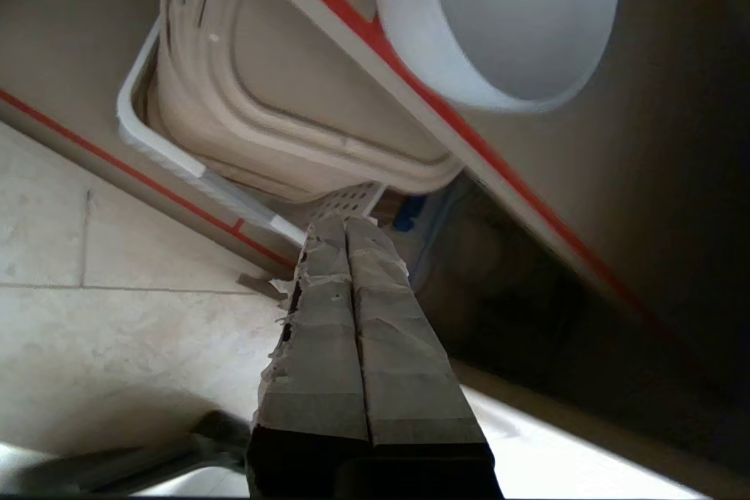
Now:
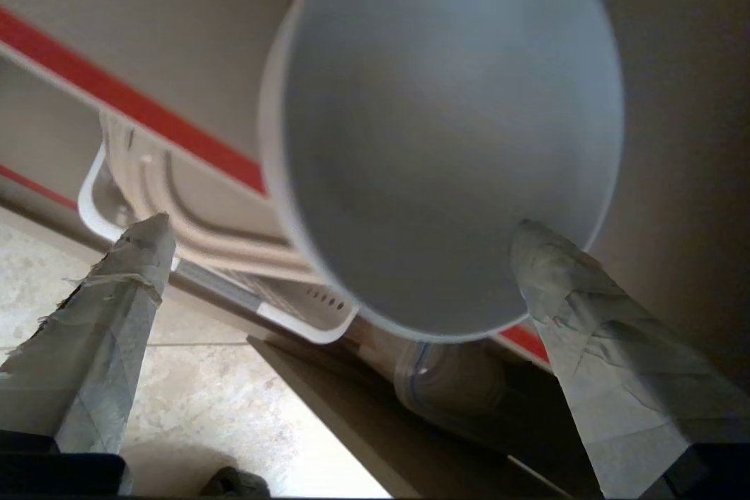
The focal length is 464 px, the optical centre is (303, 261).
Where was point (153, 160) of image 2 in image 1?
[220, 36]
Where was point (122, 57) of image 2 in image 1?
out of view
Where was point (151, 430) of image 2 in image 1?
[140, 374]
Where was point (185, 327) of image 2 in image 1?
[176, 273]
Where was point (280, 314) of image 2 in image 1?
[291, 228]
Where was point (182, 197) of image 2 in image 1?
[241, 75]
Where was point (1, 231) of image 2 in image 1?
out of view
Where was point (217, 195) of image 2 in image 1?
[270, 76]
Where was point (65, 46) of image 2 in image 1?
out of view
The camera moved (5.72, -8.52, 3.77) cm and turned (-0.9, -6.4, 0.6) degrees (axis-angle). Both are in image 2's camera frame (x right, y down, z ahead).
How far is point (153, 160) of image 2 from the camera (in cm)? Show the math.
In image 1: (220, 36)
Lens distortion: small
With the camera's turn undone = (220, 36) rotated by (0.9, 6.4, -0.6) degrees = (270, 31)
Parallax in y = 31 - 160 = -129 px
Pixels from centre = 31 - 261 = -230 px
Depth = (focal length × move down - pixels from centre × move ahead) / parallax = (464 × (-8.52) - (-230) × 3.77) / (-129) = (-3953.28 - (-867.1)) / (-129) = -3086.18 / (-129) = 23.9 cm
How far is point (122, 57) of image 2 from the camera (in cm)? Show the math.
In image 1: out of view, so can't triangulate
Depth ≈ 13.8 cm
